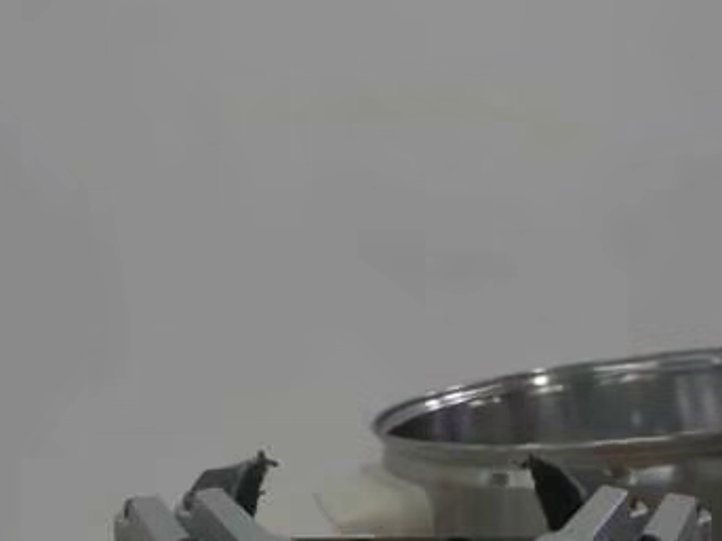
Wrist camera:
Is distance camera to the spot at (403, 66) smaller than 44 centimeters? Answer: no
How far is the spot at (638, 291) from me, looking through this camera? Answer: ~76.6 centimeters
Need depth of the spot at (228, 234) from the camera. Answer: ~68.0 centimeters
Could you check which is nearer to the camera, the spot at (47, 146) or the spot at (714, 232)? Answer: the spot at (47, 146)
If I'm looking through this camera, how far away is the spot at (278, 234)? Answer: ~68.9 centimeters
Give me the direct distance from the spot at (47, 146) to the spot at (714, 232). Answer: ~70.9 centimeters
